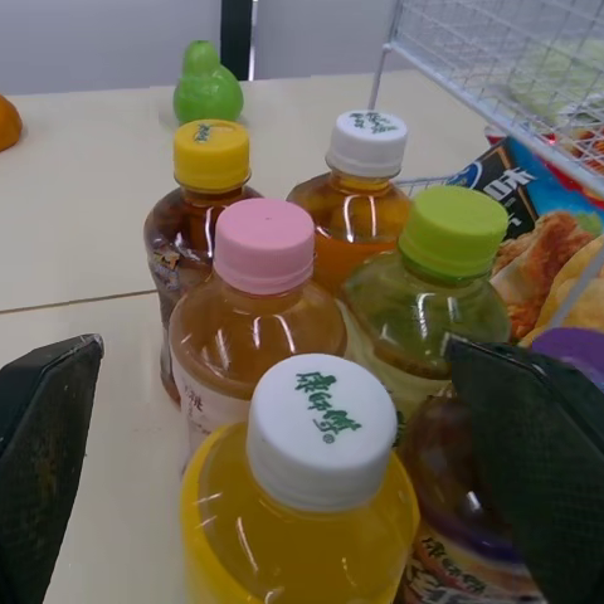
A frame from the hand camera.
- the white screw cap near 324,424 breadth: 0.028 meters.
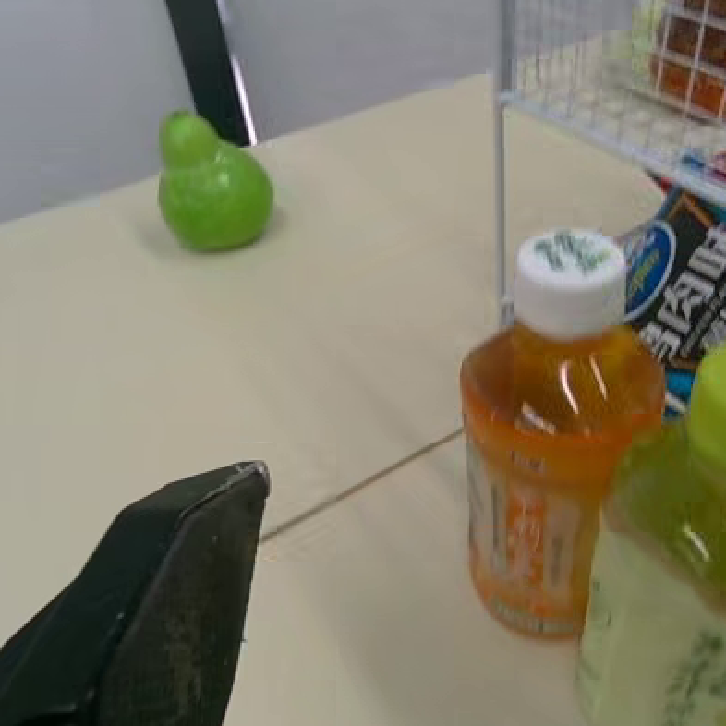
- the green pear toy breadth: 0.070 meters.
